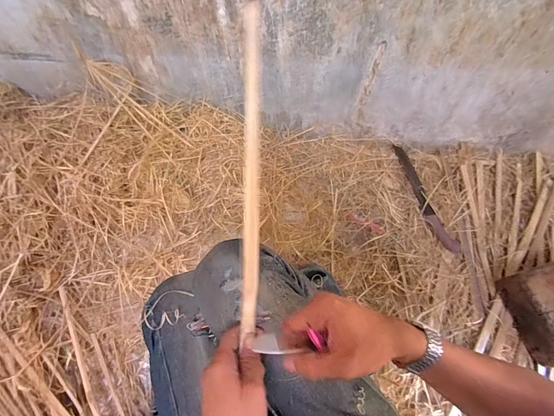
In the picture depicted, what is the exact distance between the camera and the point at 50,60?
0.947 m

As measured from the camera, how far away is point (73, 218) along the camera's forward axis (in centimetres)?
88.5

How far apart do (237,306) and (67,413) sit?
645 millimetres

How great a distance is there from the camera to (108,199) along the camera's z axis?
90.2cm

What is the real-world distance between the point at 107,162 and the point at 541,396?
3.404 ft

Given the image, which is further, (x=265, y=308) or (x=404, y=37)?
(x=404, y=37)

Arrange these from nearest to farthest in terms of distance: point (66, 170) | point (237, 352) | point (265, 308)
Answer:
point (237, 352) → point (265, 308) → point (66, 170)

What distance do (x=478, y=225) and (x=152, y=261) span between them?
3.158 feet

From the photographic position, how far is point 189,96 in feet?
3.343

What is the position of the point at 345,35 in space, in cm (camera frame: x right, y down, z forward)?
(17.9, -45.2, 81.9)

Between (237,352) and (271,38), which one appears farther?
(271,38)

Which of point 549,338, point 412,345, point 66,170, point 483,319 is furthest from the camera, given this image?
point 66,170

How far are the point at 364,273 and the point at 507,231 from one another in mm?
445

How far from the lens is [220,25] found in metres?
0.823

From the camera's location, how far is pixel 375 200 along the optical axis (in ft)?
3.193

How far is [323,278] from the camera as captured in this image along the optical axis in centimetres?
84.0

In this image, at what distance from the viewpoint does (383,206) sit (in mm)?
965

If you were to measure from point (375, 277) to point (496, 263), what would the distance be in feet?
1.134

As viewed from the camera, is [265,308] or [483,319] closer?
[265,308]

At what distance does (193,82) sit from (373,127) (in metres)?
0.613

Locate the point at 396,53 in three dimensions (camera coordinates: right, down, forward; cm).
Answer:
(32.5, -41.8, 84.7)

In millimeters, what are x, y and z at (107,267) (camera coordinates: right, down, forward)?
(-491, 172, 908)

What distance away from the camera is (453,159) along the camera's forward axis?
3.474 ft
